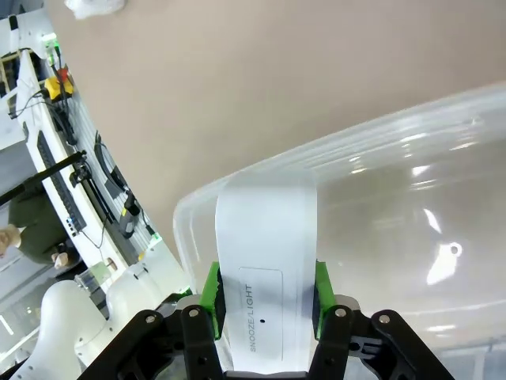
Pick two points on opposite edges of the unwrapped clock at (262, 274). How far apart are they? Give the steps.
Real size ≈ 4.3 cm
Opposite edges: (220, 274), (315, 274)
Size in pixels = 315 − 220 = 95 px
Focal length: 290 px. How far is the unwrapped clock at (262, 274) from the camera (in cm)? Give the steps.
Depth = focal length × real size / size in pixels = 290 × 4.3 / 95 = 13.1 cm
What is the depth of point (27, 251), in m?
1.380
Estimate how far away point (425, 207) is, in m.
0.217
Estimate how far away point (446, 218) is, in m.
0.209
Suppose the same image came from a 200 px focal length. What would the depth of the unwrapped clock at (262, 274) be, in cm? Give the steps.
Depth = focal length × real size / size in pixels = 200 × 4.3 / 95 = 9.1 cm
